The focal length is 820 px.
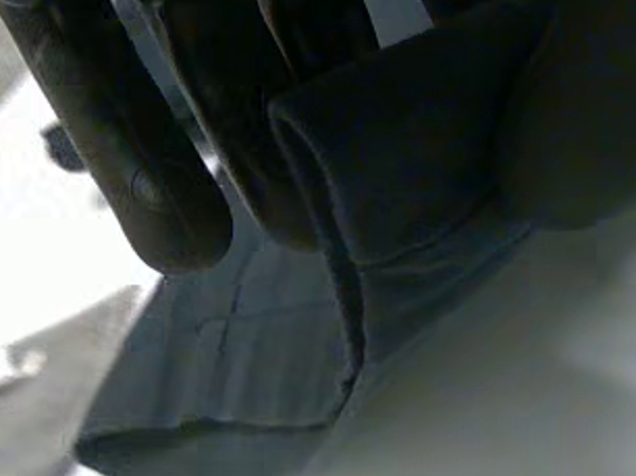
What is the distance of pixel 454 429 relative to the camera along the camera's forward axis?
21.9 cm

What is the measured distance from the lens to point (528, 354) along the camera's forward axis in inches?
8.61

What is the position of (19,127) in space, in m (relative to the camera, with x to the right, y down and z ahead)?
(-0.234, -0.087, 0.671)

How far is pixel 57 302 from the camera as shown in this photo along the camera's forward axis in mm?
419

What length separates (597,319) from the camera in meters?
0.212

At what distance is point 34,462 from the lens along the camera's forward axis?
33.3cm

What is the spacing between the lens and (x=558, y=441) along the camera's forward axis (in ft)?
0.648

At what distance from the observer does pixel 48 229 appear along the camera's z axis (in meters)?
0.489

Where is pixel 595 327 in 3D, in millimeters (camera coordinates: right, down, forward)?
(74, 24, 211)

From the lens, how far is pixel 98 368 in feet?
1.139

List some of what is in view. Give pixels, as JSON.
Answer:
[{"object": "navy cloth", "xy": [398, 169]}]
